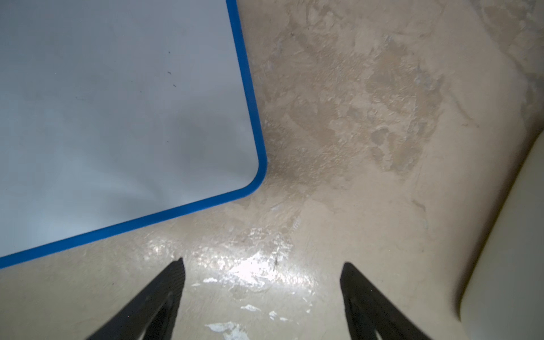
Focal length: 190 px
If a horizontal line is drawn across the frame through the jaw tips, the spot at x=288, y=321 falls below it.
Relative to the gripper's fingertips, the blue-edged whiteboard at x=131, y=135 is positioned 7.4 cm left, 5.3 cm up and 4.1 cm forward.
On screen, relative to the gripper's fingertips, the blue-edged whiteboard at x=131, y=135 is higher.
